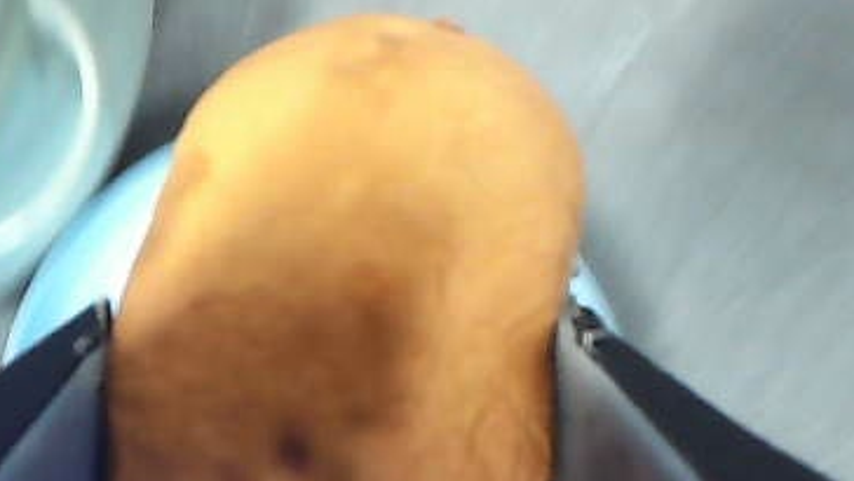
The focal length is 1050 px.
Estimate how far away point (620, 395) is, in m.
0.11
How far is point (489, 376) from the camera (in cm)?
11.6
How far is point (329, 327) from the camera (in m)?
0.11
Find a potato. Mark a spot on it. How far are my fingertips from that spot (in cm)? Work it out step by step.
Where the fingertips would meet: at (332, 327), depth ≈ 13.4 cm
Potato: at (331, 383), depth ≈ 11.2 cm
Ahead = object depth - fingertip depth = 11.2 - 13.4 = -2.2 cm
Right of the fingertips ≈ 0.0 cm
Down from the fingertips ≈ 0.2 cm
Distance = √(ahead² + right² + down²) = √((-2.2)² + 0.0² + 0.2²) = 2.2 cm
